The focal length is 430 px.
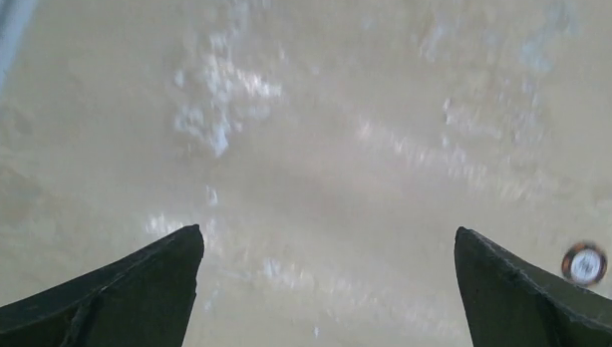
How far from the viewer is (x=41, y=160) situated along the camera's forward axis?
1.097ft

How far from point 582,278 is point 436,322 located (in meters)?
0.131

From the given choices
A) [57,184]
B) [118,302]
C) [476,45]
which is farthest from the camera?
[57,184]

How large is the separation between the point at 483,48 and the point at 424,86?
0.182 feet

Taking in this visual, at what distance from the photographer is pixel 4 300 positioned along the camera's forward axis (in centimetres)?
35.0

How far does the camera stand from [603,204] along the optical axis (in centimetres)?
33.3

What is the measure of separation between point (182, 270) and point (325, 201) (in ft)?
0.686

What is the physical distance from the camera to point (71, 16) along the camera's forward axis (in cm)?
31.9

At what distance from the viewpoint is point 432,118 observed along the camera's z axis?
325 mm

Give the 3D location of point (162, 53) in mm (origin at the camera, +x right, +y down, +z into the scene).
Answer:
(-103, -88, 321)

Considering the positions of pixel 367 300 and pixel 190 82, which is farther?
pixel 367 300

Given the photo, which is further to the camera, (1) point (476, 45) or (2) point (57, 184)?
(2) point (57, 184)

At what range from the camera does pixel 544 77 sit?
1.046 ft

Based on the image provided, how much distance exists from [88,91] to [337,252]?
0.724 ft

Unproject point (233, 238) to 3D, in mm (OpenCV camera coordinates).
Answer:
(-55, 50, 341)

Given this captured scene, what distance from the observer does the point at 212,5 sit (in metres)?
0.316

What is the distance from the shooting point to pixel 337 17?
0.315 meters

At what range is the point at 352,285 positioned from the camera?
0.346m

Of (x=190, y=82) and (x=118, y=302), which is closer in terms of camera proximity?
(x=118, y=302)

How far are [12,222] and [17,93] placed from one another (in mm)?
96

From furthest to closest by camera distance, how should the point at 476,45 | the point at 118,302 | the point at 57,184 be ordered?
the point at 57,184 → the point at 476,45 → the point at 118,302

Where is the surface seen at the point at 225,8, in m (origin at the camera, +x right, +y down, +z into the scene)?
(-0.057, -0.120, 0.316)

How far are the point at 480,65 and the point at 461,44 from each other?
0.022 meters
